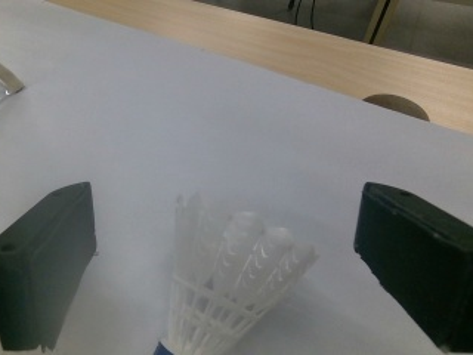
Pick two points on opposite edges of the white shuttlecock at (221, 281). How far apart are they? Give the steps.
Real size ≈ 4.4 cm
Edge pixels: (173, 274), (287, 291)
Size in the image = √((287 - 173)² + (291 - 274)²) = 115 px
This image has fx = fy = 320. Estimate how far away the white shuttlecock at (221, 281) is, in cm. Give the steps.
Distance = focal length × real size / size in the image = 320 × 4.4 / 115 = 12.2 cm
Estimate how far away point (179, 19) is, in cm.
34.0
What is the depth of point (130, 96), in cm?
24.0
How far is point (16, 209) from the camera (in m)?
0.189
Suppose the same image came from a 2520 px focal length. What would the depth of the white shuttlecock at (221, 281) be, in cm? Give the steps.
Distance = focal length × real size / size in the image = 2520 × 4.4 / 115 = 96.4 cm
